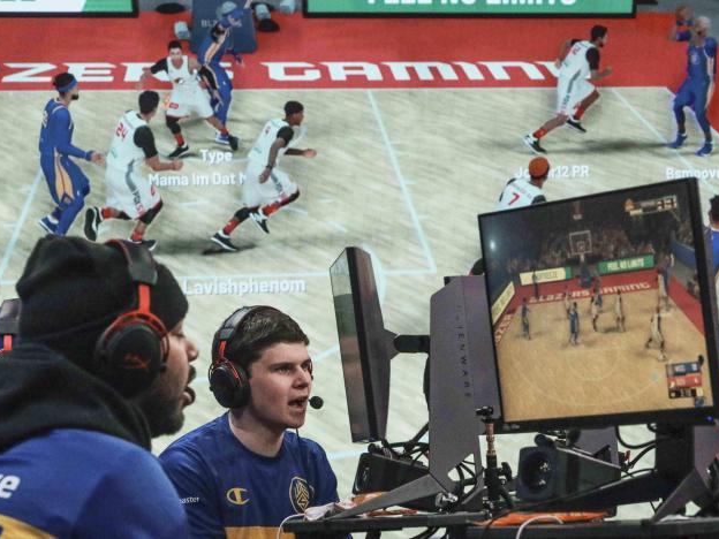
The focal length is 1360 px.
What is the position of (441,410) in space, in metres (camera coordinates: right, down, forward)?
(0.18, 0.30, 2.90)

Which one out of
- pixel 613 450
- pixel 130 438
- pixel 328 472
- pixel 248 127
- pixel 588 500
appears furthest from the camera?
pixel 248 127

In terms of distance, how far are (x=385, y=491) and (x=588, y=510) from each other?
58 centimetres

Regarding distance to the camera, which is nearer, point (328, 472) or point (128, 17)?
point (328, 472)

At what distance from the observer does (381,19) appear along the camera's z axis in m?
8.12

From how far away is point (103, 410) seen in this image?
6.01ft

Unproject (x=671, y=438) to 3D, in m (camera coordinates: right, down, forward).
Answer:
(0.57, 0.31, 2.46)

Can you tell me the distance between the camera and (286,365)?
3.62 meters

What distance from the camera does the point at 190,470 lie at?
11.3 ft

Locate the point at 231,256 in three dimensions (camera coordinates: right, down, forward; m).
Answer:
(-0.72, -0.07, 7.61)

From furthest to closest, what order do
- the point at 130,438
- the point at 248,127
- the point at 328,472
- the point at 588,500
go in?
the point at 248,127 > the point at 328,472 > the point at 588,500 > the point at 130,438

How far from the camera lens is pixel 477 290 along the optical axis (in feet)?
9.53

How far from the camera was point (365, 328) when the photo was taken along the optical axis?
118 inches

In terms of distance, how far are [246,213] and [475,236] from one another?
4.29 feet

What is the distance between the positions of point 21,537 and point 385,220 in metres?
6.15

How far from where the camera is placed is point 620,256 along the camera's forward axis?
2.53 metres

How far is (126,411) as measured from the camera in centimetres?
188

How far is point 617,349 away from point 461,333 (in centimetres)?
47

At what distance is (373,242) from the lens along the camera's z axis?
7.68 meters

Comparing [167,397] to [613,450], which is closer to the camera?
[167,397]

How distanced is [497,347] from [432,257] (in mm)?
4978

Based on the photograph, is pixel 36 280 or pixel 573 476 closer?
pixel 36 280

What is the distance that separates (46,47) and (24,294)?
6252 millimetres
